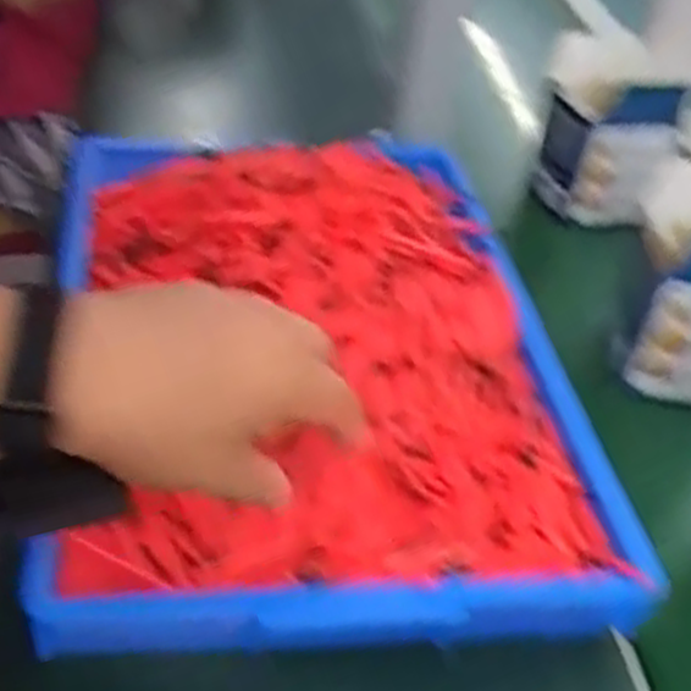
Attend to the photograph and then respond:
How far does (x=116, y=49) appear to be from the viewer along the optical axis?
1062mm

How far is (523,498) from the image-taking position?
0.501m

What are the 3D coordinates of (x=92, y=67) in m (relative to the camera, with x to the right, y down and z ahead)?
(-0.294, -0.322, 1.110)

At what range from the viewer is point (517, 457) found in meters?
0.520

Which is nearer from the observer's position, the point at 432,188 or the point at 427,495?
the point at 427,495

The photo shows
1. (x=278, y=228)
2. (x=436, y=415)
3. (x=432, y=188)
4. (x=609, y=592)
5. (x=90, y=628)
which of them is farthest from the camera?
(x=432, y=188)

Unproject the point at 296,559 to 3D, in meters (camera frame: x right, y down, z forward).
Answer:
(-0.024, 0.103, 0.466)

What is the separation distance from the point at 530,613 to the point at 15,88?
3.154ft

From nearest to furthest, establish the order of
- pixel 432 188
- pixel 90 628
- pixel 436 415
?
pixel 90 628 → pixel 436 415 → pixel 432 188

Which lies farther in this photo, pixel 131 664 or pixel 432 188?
pixel 432 188

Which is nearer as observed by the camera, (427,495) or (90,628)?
(90,628)

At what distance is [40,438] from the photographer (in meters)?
0.336

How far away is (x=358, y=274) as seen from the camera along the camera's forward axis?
61.3 centimetres

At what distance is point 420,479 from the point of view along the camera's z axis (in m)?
0.507

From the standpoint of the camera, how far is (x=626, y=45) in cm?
80.1

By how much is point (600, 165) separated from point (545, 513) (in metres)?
0.366

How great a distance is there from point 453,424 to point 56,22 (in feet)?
2.365

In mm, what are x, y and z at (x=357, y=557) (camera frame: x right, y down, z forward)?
(5, 102, 469)

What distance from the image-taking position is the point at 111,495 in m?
0.375

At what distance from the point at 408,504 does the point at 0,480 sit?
21.6 centimetres

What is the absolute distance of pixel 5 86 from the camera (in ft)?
3.787

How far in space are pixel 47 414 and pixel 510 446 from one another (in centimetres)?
27.8

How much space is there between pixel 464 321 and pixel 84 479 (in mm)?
302
